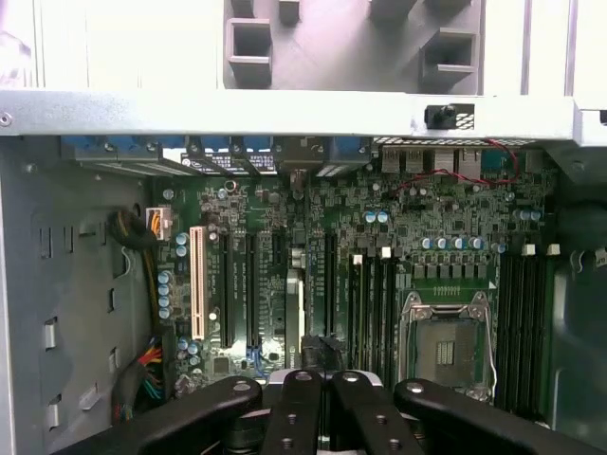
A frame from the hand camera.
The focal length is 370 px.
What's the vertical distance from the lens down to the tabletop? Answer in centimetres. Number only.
29.6
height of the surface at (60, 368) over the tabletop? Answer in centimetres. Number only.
10.7
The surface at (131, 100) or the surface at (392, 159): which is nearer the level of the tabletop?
surface at (392, 159)
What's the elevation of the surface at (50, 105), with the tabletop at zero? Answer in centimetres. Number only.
15.5
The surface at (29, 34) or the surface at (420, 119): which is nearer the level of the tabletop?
surface at (29, 34)
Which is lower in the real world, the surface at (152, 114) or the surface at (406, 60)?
surface at (406, 60)
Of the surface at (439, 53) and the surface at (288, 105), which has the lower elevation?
surface at (439, 53)
